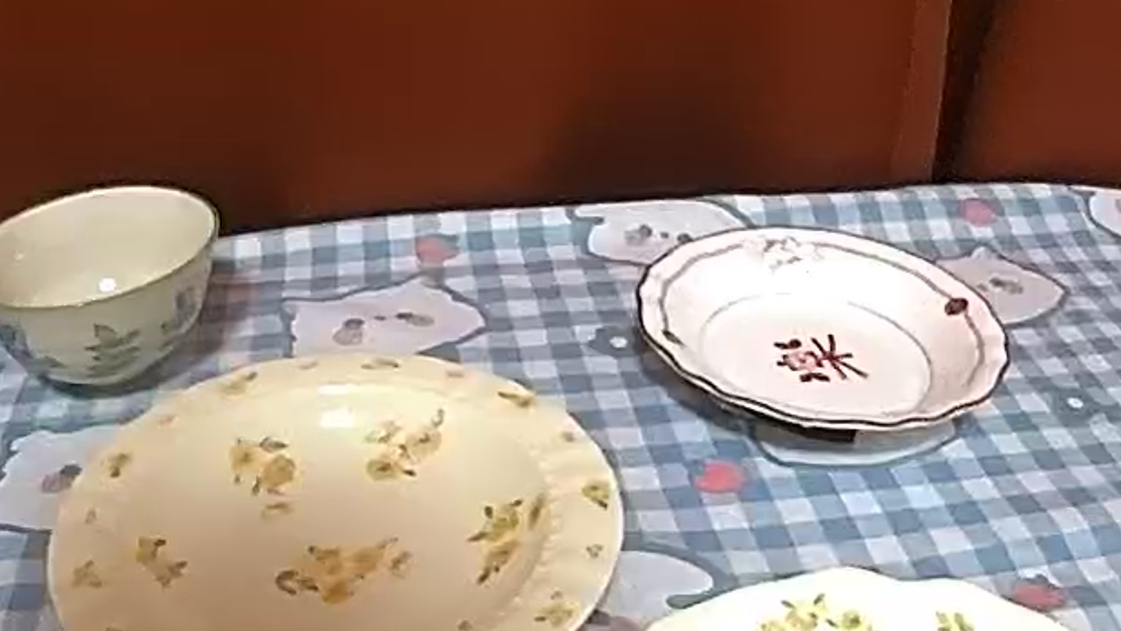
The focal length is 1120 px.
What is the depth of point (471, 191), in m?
0.650
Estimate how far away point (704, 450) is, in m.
0.479
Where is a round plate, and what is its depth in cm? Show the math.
Location: (342, 544)
Edges: (53, 546), (618, 546)
Apparent size = 618 − 53 = 565 px
Physical size ≈ 20.2 cm
Distance = focal length × physical size / apparent size = 1120 × 20.2 / 565 = 40.0 cm
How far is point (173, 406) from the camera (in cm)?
44.9
